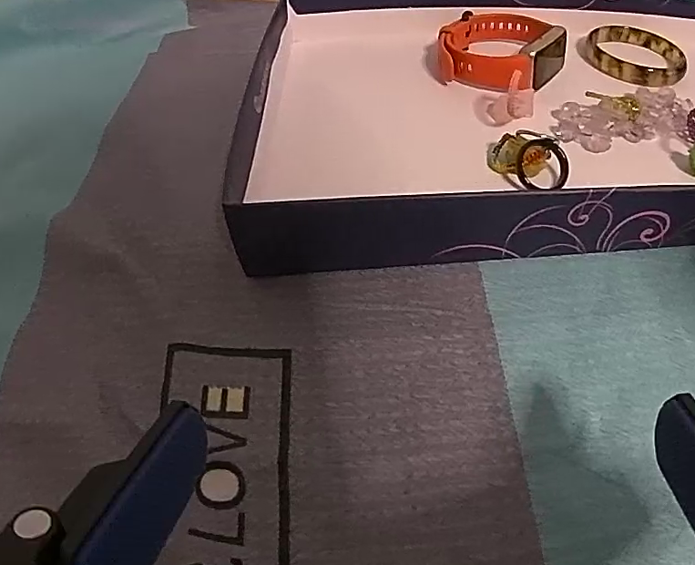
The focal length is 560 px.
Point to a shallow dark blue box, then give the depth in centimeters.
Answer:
(571, 232), 17.6 centimeters

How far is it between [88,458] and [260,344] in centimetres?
6.6

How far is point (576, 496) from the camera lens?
0.132m

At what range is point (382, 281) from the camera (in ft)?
0.612

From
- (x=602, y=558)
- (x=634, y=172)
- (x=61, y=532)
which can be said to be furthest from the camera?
(x=634, y=172)

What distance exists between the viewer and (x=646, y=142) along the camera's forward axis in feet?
0.731

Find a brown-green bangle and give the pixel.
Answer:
[637, 56]

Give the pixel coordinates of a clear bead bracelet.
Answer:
(594, 120)

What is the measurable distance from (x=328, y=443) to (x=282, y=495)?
0.020 meters

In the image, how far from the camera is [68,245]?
0.208 m

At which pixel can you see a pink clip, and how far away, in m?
(503,105), 0.235 m

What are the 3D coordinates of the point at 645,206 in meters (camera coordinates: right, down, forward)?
(0.098, -0.025, 0.166)

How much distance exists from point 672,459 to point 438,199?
0.102 meters

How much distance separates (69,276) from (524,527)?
0.582ft

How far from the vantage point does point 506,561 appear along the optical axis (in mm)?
123

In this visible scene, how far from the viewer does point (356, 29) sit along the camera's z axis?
0.299 m

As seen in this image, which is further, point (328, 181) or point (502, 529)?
point (328, 181)

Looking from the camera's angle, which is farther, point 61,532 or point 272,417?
point 272,417

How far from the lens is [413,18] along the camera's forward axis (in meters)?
0.295

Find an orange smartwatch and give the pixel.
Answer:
(494, 52)

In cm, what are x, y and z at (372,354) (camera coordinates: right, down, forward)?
(0.7, 2.2, 16.9)

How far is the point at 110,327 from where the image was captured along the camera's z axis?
0.592ft
